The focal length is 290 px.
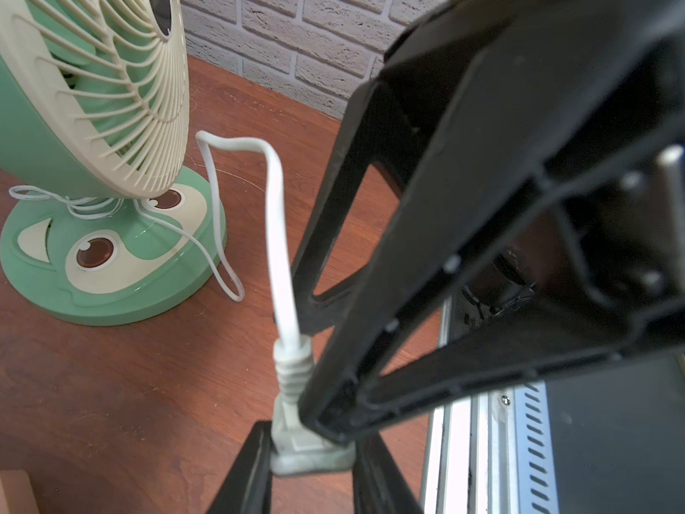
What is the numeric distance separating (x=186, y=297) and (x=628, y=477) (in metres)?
0.490

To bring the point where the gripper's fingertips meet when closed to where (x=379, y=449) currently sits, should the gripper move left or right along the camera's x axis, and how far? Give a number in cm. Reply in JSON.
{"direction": "right", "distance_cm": 1.8}

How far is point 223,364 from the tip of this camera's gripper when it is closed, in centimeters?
20.2

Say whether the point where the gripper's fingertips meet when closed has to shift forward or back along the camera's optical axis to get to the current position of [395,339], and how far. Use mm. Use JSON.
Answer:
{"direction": "back", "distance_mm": 29}

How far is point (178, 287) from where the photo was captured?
26.7cm

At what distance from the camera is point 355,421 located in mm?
74

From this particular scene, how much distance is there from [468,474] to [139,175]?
13.93 inches

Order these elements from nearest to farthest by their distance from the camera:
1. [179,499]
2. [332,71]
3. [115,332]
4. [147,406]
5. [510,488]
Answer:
1. [179,499]
2. [147,406]
3. [115,332]
4. [510,488]
5. [332,71]

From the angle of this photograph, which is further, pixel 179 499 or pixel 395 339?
pixel 179 499

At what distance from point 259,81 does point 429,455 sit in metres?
0.664

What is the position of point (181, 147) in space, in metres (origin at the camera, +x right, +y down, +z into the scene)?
(-0.135, -0.085, 0.228)

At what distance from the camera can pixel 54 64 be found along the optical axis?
100 mm

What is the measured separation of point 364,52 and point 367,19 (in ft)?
0.141

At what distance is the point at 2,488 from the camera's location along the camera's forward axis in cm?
15.8

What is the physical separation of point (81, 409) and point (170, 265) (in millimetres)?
129

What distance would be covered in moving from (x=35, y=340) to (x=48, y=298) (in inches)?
1.36

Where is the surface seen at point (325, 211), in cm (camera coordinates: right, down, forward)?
(-0.6, -1.4, 9.3)

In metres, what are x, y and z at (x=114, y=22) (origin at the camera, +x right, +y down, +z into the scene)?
(-0.111, -0.107, 0.130)

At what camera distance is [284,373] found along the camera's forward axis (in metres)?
0.077

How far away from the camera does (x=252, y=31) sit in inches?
21.41

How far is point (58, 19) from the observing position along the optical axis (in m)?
0.101

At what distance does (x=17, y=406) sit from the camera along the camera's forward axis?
0.652ft

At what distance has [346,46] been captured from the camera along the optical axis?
1.689 ft

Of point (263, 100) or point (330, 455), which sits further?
point (263, 100)

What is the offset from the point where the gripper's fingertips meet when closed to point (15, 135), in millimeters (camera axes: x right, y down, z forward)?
(-124, -98, 10)

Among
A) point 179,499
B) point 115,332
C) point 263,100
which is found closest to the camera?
point 179,499
